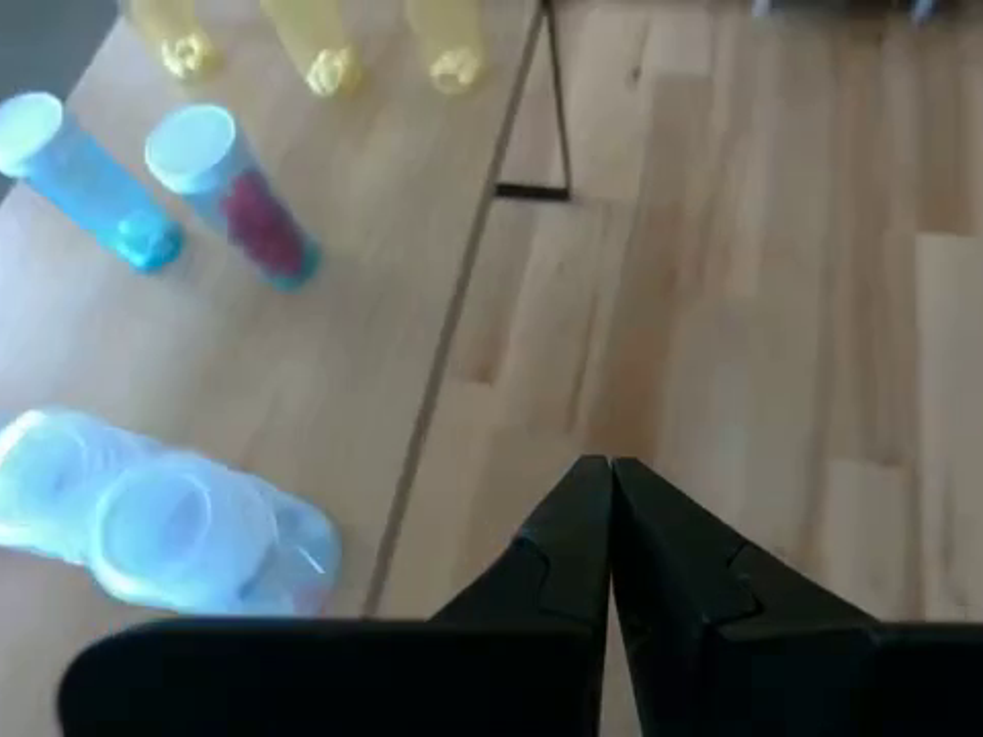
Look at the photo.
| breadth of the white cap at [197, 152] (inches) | 1.0 |
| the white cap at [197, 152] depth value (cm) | 18.4 |
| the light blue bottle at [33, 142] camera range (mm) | 189 |
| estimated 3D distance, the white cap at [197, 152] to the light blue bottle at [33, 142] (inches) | 2.0 |
